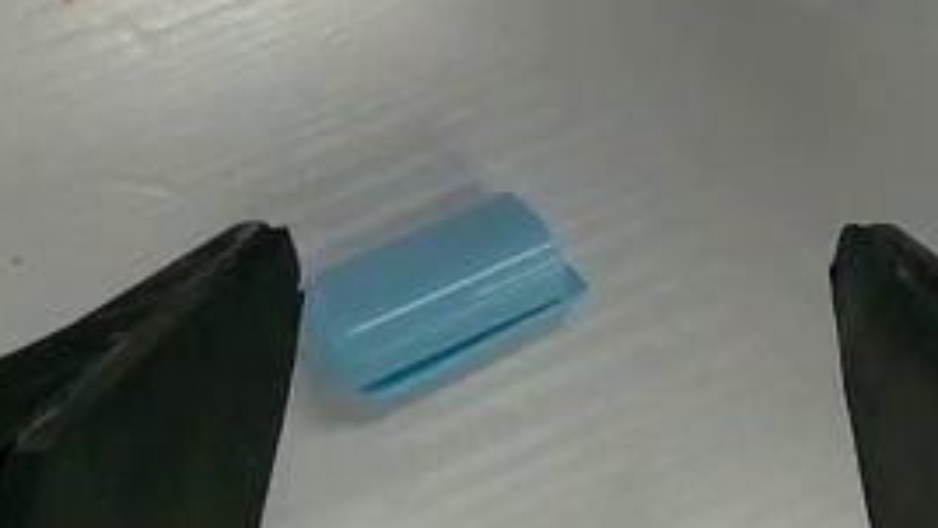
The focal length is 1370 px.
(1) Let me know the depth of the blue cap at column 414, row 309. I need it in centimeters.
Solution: Approximately 20.9 cm
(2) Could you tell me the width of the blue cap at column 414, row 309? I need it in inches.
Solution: Approximately 0.9 in
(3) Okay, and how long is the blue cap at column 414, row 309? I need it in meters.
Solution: Approximately 0.041 m
